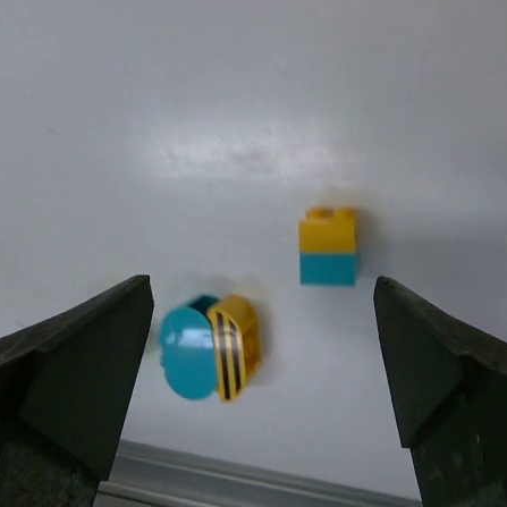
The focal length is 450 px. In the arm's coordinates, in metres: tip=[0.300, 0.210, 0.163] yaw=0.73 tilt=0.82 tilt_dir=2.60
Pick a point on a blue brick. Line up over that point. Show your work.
Blue brick: at (320, 269)
Spot straight below the gripper: (328, 247)
Gap right in the picture ≈ -0.004 m
Gap up in the picture ≈ -0.014 m
Picture right, in the arm's axes = (cos(yaw), sin(yaw)) = (cos(0.73), sin(0.73)) = (0.745, 0.667)
Picture up, in the arm's axes = (-sin(yaw), cos(yaw)) = (-0.667, 0.745)
Move = gap right × picture right + gap up × picture up = -0.004 × (0.745, 0.667) + (-0.014) × (-0.667, 0.745) = (0.006, -0.013) m
Goal = tip + move = (0.300, 0.210) + (0.006, -0.013) = (0.306, 0.197) m
Length of the move = √(0.006² + (-0.013)²) = 0.014 m
Lined up before moving (within 0.02 m)? 0.014 < 0.02, so yes
